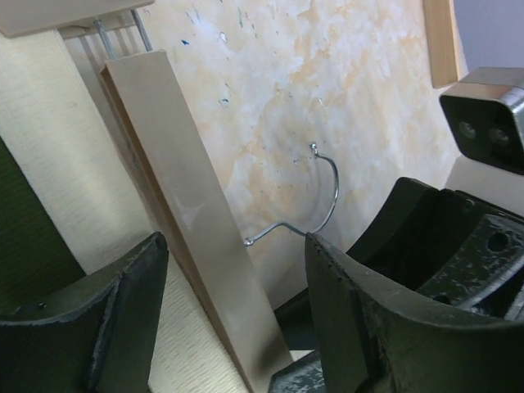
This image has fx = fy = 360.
If the robot turned its wrist camera as little as possible so that the beige clip at (21,16) just slipped out of view, would it turn right or left?
right
If a robot asked for the item further right, in the camera's view, chose wrongly, which did it take, the metal hook at (269,228) or the beige clip at (21,16)?
the beige clip
